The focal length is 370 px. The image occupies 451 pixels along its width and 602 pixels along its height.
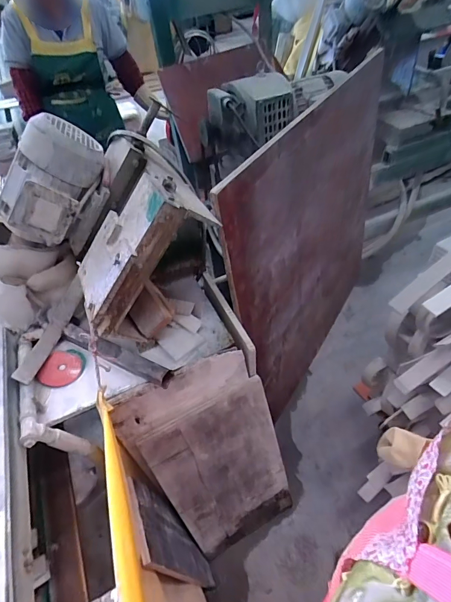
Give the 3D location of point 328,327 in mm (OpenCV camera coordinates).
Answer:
(462, 117, 1637)

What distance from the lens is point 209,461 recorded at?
88.9cm

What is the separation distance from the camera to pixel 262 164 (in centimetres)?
78.3

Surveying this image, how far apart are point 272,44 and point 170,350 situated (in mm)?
1871

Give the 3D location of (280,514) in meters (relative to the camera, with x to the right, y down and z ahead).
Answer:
(0.170, 0.662, 1.138)

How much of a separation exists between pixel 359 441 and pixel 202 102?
4.294ft

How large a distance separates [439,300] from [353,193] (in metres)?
0.777

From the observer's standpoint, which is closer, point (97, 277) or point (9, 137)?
point (97, 277)

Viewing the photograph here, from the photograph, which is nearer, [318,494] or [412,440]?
[412,440]

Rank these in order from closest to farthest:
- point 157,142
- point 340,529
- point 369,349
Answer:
point 340,529 → point 369,349 → point 157,142

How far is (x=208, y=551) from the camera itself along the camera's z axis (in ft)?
3.386

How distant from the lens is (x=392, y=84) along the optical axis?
5.203 ft

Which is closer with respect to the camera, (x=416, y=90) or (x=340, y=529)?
(x=340, y=529)

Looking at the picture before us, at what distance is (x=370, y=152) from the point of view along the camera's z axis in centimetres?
141.0

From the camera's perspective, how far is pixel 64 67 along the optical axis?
1.495m

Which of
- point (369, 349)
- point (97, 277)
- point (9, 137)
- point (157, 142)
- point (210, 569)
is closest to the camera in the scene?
point (97, 277)

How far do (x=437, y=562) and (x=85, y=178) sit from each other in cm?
79.2

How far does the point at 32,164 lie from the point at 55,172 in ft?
0.133

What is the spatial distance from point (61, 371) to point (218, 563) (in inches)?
28.46

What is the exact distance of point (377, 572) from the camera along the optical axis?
25.0 cm

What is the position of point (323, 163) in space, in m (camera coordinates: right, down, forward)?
(0.292, -0.409, 1.092)

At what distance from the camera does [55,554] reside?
2.329ft

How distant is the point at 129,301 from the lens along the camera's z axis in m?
0.708
